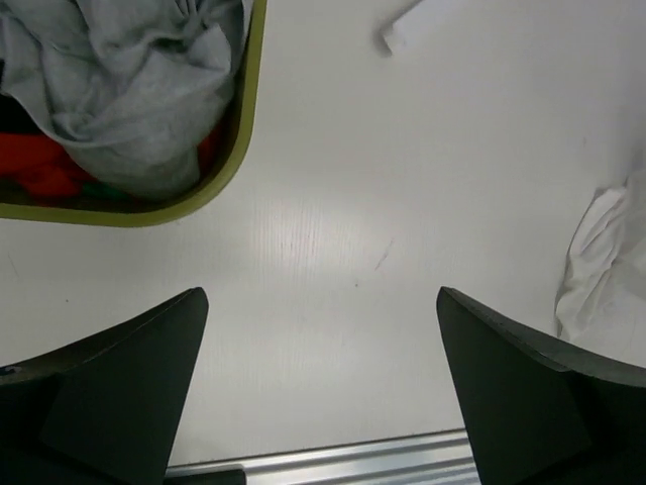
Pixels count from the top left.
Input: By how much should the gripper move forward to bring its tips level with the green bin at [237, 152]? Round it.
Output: Roughly 5 inches ahead of the tips.
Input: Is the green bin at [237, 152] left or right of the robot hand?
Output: Left, I think.
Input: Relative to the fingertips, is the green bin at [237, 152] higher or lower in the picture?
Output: The green bin at [237, 152] is higher in the picture.
